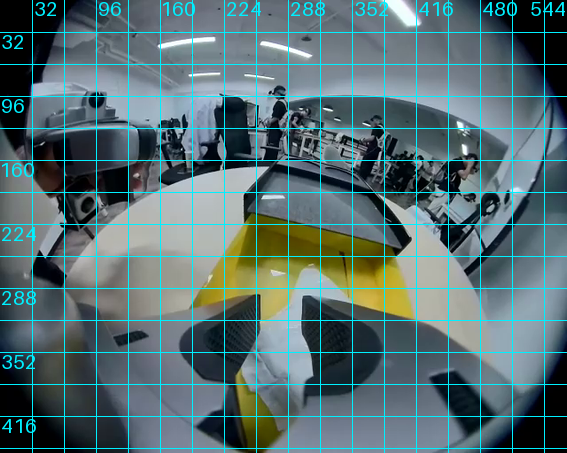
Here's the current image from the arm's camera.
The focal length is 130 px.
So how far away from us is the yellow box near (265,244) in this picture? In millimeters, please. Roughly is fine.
Depth: 182 millimeters.

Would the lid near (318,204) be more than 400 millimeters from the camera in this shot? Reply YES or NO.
NO

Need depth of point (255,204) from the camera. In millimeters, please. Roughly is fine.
Somewhere near 158 millimeters.

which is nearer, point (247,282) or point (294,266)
Point (247,282) is in front.

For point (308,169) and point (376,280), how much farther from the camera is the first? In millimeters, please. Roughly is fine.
74 millimeters farther.

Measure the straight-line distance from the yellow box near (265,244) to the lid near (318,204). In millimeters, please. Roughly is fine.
About 91 millimeters, straight-line.

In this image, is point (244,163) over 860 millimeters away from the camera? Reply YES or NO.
YES

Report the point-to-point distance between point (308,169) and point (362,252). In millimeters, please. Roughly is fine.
It's about 171 millimeters.

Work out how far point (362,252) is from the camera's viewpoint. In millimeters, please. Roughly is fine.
178 millimeters.

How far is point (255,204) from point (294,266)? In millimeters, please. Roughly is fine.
approx 92 millimeters

